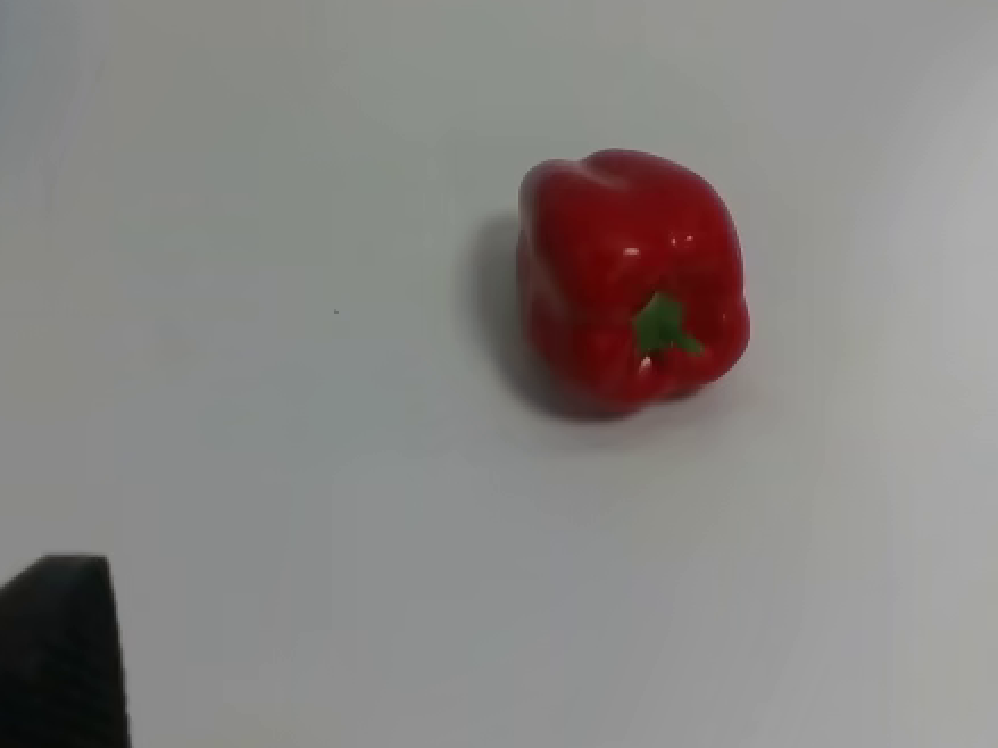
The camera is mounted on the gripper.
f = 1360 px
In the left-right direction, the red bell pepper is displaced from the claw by 25 mm to the right.
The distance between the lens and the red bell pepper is 431 mm.
